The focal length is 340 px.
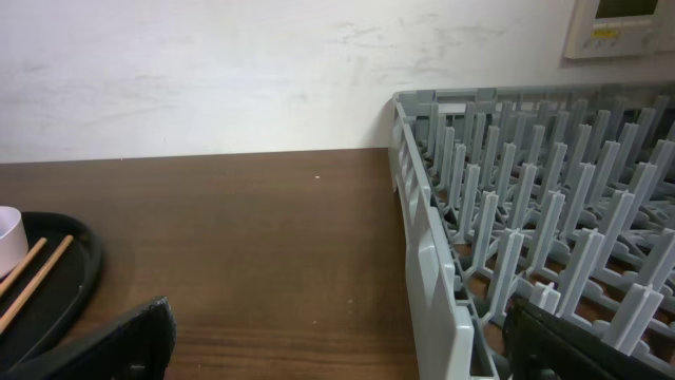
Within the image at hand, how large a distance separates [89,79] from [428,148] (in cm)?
57.7

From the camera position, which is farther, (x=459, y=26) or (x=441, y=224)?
(x=459, y=26)

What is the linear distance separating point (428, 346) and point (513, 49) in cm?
48.9

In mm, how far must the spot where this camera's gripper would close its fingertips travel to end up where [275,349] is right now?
208

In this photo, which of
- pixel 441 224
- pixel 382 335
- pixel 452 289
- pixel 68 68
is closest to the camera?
pixel 452 289

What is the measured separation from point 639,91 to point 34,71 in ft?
3.21

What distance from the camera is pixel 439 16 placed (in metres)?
0.51

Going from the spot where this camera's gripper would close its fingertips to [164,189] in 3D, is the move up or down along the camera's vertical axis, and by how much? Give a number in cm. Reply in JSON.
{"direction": "up", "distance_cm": 3.4}

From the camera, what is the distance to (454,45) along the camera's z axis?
526mm

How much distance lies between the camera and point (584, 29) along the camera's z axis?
50.3 cm

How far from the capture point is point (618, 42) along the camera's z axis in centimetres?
50.9

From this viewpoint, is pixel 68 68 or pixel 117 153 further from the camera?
pixel 117 153

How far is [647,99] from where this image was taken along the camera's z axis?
51.6 cm

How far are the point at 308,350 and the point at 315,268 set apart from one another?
0.306 feet

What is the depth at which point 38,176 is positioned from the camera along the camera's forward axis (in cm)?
59.7

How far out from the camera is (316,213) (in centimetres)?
44.1

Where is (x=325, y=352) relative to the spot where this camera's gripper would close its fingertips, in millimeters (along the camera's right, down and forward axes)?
(-7, 94, 175)

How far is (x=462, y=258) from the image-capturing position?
1.115 ft

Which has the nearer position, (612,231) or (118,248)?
(612,231)

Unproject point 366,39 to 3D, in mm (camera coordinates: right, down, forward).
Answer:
(50, -230, 527)

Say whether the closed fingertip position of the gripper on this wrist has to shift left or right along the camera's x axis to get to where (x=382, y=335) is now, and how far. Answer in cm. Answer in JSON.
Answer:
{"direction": "right", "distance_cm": 3.9}

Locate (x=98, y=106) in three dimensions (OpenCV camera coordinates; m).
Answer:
(-0.415, -0.145, 0.597)

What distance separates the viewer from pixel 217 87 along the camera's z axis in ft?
1.88

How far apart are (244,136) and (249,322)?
0.39 m

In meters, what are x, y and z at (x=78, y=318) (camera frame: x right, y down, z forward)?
(-0.238, 0.121, 0.315)

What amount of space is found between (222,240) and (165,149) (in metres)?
0.32

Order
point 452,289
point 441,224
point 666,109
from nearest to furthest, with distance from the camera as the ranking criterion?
point 452,289, point 441,224, point 666,109
